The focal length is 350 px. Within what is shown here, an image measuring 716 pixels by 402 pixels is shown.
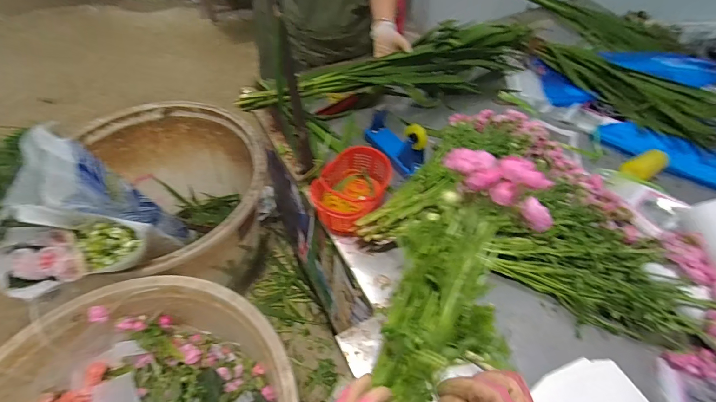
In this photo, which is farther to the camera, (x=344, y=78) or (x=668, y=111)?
(x=668, y=111)

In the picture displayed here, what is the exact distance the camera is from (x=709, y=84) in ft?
4.04

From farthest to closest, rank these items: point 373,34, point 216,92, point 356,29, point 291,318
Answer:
point 216,92 → point 291,318 → point 356,29 → point 373,34

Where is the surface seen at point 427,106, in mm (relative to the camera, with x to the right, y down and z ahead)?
(213, -290, 1068)

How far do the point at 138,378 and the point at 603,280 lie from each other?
118.7 centimetres

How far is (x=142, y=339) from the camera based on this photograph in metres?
0.94

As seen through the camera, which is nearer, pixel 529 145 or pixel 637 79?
pixel 529 145

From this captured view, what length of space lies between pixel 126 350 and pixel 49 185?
1.669 feet

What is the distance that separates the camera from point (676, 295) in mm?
694

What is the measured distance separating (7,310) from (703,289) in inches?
87.62

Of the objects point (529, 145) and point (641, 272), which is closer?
point (641, 272)

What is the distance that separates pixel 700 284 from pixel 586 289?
0.20m

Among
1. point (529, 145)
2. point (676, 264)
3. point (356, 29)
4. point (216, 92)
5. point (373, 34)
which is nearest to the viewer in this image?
point (676, 264)

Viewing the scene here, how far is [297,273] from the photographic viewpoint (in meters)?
1.53

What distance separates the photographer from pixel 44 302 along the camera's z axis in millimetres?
868

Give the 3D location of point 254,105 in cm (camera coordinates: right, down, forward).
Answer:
(-25.7, -23.9, 86.8)

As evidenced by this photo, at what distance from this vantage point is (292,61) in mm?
1160

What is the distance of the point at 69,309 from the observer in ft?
2.81

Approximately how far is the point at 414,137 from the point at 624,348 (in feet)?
1.93

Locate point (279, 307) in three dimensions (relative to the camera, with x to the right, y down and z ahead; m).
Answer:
(-0.322, 0.437, 1.435)

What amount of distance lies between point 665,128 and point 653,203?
0.39 metres

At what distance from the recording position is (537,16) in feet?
5.58

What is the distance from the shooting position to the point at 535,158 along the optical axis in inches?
36.58
